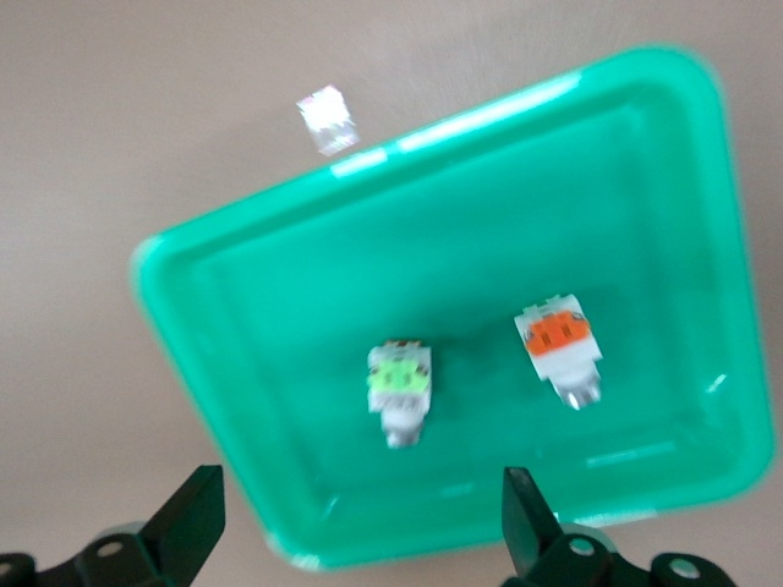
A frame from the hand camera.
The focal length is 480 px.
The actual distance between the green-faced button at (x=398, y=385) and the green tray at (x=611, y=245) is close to 14.9 centimeters.
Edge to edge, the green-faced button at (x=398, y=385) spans 3.8 centimeters.
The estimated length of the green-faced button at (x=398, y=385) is 6.7 centimeters.
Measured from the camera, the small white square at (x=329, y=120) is 27.1 centimeters away.
